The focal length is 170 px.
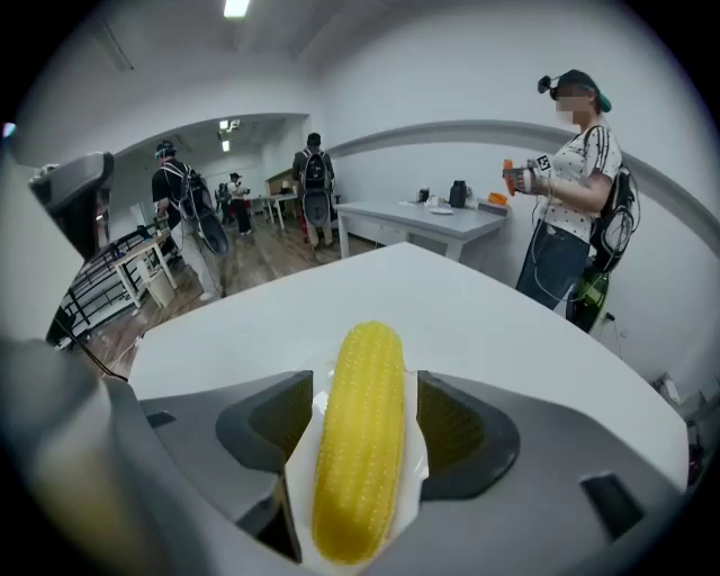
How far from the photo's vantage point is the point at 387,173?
187.6 centimetres

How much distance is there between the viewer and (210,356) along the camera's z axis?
175 mm

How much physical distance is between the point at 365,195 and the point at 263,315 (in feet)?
8.252

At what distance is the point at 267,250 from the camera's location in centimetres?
255.7

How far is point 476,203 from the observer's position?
1284 millimetres

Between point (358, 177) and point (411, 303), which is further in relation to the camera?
point (358, 177)

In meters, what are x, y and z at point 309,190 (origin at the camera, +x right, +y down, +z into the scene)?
(-0.638, -1.194, 1.885)

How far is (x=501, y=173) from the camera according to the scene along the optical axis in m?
1.006

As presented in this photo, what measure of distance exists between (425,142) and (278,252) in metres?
2.399

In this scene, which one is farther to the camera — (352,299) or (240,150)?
(240,150)

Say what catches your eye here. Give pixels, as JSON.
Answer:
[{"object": "corn cob", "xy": [358, 440]}]

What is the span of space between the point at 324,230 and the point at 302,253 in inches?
18.65

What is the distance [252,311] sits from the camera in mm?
247

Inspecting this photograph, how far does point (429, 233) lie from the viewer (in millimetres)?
768

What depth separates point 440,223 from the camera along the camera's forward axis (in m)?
0.740

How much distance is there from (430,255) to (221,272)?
2688 mm

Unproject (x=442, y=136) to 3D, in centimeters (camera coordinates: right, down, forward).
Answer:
(76.6, -143.1, 120.7)

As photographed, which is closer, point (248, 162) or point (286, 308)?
point (286, 308)
